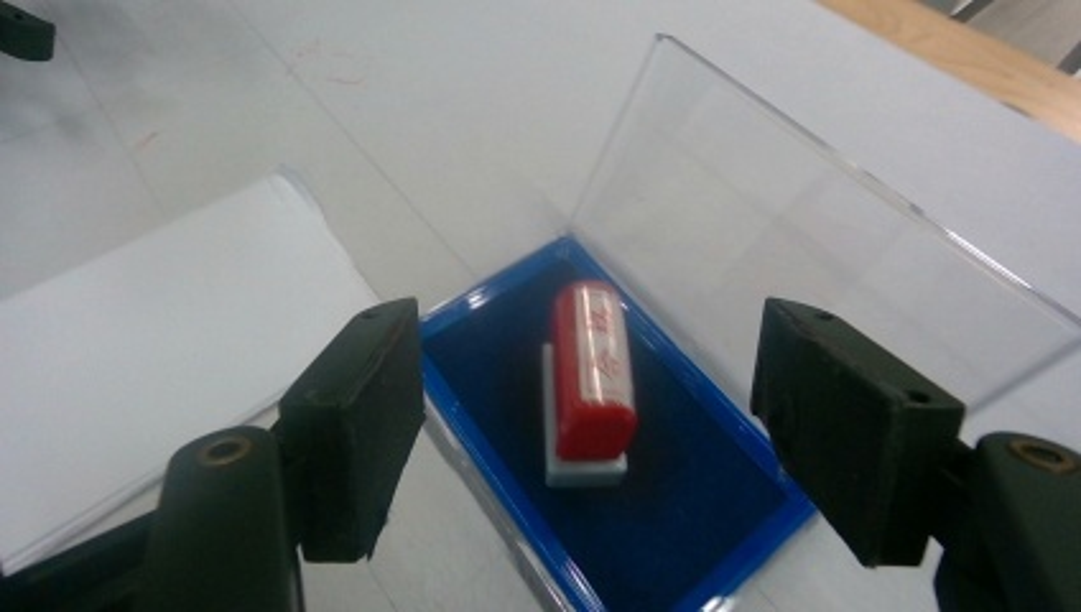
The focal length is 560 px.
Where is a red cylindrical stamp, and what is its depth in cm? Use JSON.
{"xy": [595, 388], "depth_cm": 13.4}
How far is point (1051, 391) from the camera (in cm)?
21.4
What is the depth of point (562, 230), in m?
0.249
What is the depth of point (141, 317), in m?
0.217
